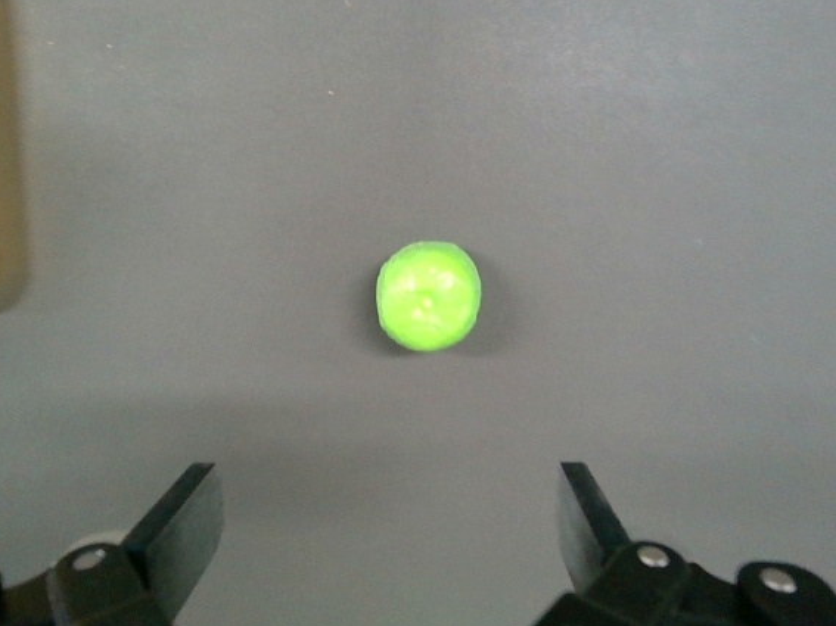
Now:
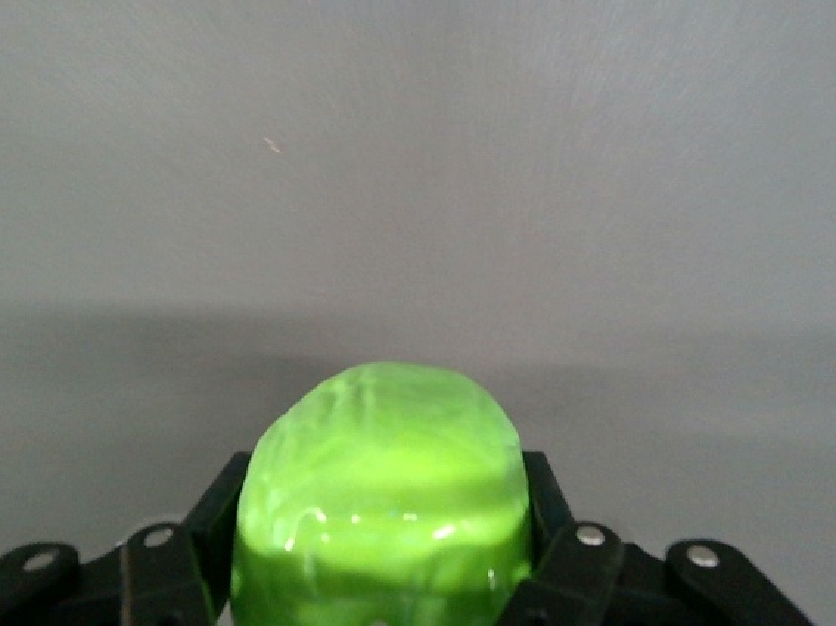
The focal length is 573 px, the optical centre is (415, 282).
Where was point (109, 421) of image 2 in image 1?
[220, 268]
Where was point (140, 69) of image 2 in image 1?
[241, 48]
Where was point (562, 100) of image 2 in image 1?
[493, 55]
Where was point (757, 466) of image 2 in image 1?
[632, 283]
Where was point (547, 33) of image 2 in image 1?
[481, 16]
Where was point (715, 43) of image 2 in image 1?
[583, 17]
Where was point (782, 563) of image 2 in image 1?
[655, 350]
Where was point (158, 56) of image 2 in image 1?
[251, 40]
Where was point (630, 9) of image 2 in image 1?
[530, 0]
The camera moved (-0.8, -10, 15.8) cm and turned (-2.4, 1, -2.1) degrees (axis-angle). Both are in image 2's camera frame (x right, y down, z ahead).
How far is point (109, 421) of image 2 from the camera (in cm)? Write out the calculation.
Same point in image 1: (220, 268)
Lens distortion: small
Without the rotation = (220, 268) rotated by (2.4, -1, 2.1) degrees = (209, 236)
Disparity in y = 236 - 421 = -185 px
Pixels from centre = 236 - 282 = -46 px
Depth = (focal length * move down - pixels from centre * move ahead) / disparity = (573 * (-10) - (-46) * 15.8) / (-185) = (-5730 - (-726.8)) / (-185) = -5003.2 / (-185) = 27.0 cm
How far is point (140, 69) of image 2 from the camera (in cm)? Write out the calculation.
Same point in image 1: (241, 48)
Lens distortion: small
Without the rotation = (241, 48) rotated by (2.4, -1, 2.1) degrees = (236, 12)
Disparity in x = 236 - 140 = 96 px
Pixels from centre = 236 - 415 = -179 px
Depth = (focal length * move right - pixels from centre * move ahead) / disparity = (573 * (-0.8) - (-179) * 15.8) / 96 = (-458.4 - (-2828.2)) / 96 = 2369.8 / 96 = 24.7 cm
